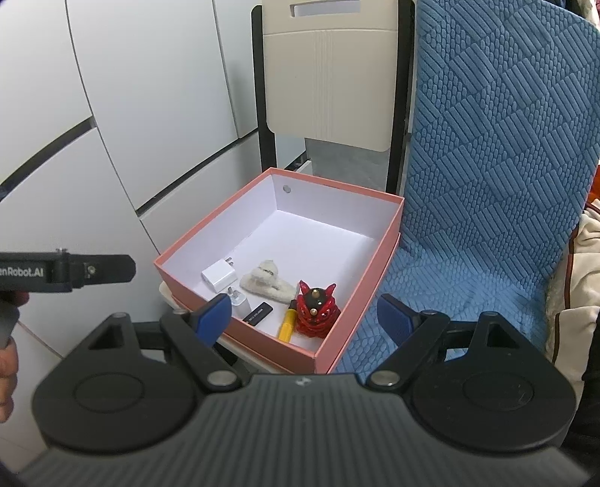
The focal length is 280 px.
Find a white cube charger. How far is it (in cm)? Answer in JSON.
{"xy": [219, 277], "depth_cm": 50.5}
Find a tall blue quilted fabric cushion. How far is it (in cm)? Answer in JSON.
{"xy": [499, 180], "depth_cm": 38.1}
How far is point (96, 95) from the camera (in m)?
0.37
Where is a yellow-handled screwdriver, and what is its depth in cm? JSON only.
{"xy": [287, 324], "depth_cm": 43.5}
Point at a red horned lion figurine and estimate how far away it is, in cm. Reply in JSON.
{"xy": [317, 309], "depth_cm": 38.8}
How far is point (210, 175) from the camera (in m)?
0.70
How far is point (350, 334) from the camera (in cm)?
40.1
